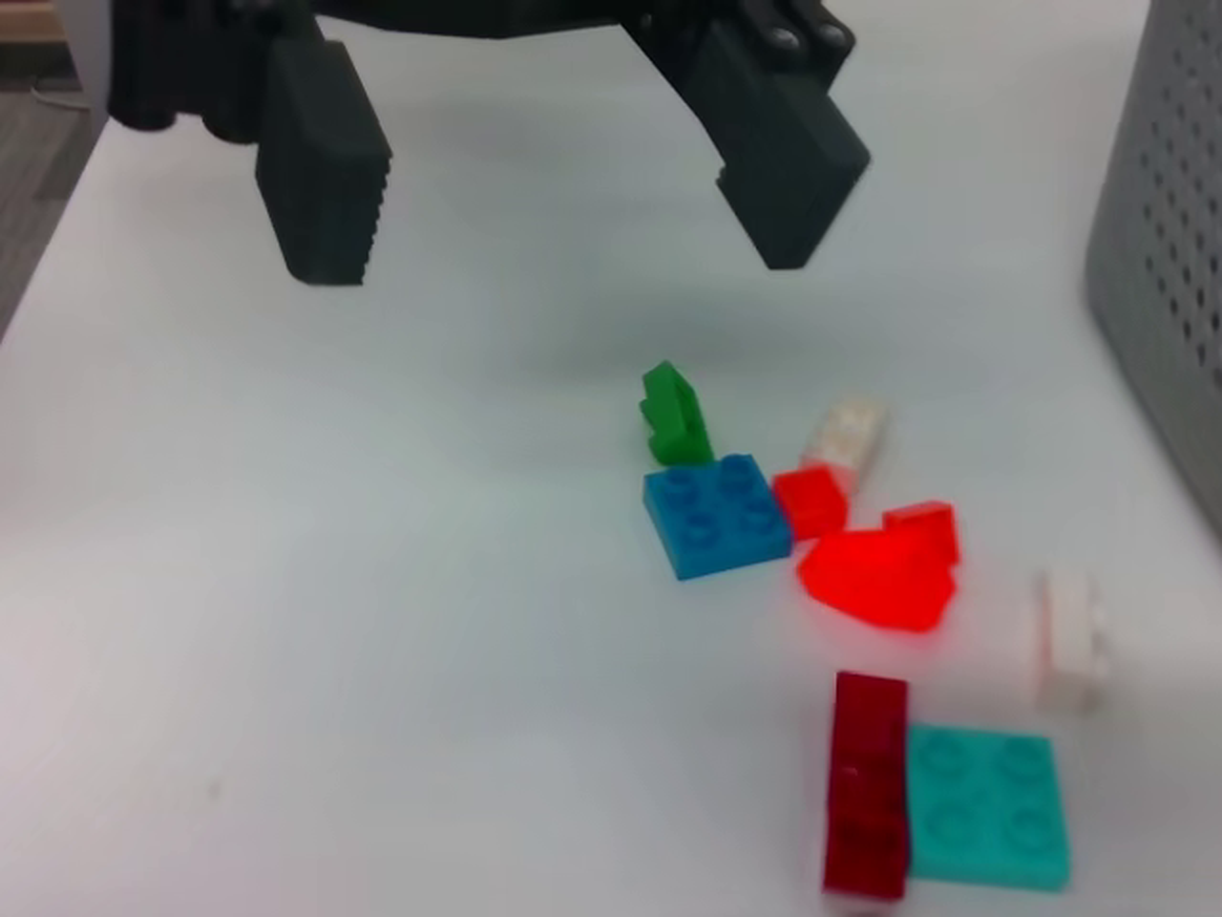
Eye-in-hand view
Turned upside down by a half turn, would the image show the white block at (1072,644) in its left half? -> yes
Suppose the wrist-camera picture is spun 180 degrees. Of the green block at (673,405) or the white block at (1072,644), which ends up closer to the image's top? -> the white block
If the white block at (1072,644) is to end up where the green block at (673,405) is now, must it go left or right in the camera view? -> left
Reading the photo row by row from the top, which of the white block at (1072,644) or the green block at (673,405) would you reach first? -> the green block
